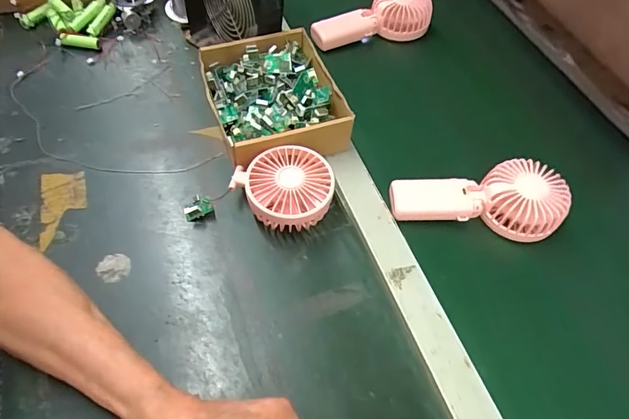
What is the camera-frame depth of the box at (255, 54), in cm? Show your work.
Edge pixels: (213, 113), (338, 87)
Physical size parallel to the image plane ≈ 15.4 cm
Size in the image = √((338 - 213)² + (113 - 87)²) = 128 px
Focal length ≈ 420 px
Depth = focal length · physical size / size in the image = 420 · 15.4 / 128 = 50.5 cm
